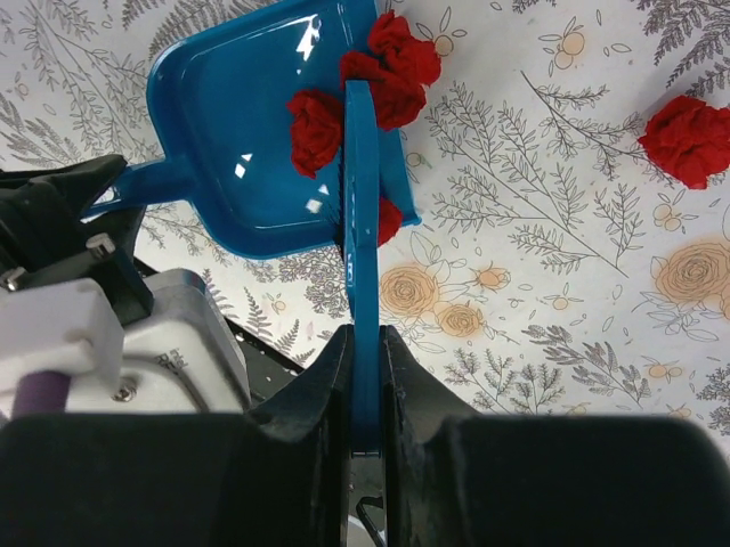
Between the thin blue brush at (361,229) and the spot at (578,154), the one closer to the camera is the thin blue brush at (361,229).
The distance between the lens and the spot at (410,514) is 6 centimeters.
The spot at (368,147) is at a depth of 15 centimeters.
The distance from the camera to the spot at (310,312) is 32 centimeters.
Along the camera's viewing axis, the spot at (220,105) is 23 centimeters out.
